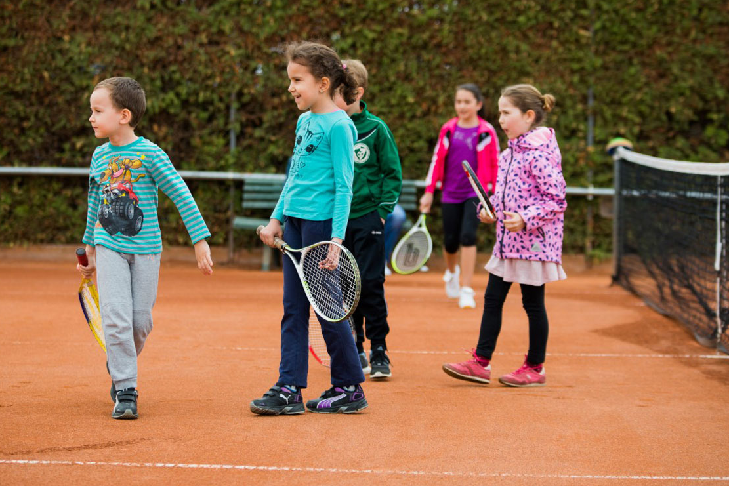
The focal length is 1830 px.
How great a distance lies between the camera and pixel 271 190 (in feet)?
69.4

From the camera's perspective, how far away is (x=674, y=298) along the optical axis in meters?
15.8

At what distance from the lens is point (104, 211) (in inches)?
312

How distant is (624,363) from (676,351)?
1.06 metres

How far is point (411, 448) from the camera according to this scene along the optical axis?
7157 mm

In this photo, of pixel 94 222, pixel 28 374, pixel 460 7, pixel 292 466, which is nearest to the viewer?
pixel 292 466

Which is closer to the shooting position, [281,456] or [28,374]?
[281,456]

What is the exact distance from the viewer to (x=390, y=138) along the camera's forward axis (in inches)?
402

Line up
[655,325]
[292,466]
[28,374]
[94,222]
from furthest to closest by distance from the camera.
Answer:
[655,325], [28,374], [94,222], [292,466]

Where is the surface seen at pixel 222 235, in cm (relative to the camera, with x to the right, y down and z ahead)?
(-169, -9, 2186)

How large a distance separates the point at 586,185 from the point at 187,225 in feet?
46.2

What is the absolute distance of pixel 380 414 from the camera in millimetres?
8345

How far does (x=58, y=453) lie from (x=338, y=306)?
5.49ft

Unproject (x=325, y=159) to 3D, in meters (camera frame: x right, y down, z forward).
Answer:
(-0.17, -0.37, 8.08)

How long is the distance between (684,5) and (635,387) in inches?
484

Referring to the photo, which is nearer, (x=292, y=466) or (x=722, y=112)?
(x=292, y=466)

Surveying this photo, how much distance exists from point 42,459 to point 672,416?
327 cm

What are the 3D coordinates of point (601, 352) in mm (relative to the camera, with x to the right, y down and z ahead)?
(1564, 724, 12120)

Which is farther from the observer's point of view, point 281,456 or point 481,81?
point 481,81

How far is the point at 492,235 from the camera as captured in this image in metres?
21.6

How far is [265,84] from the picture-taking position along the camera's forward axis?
21.3m

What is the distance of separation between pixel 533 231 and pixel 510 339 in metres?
3.46

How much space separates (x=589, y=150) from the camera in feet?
71.3
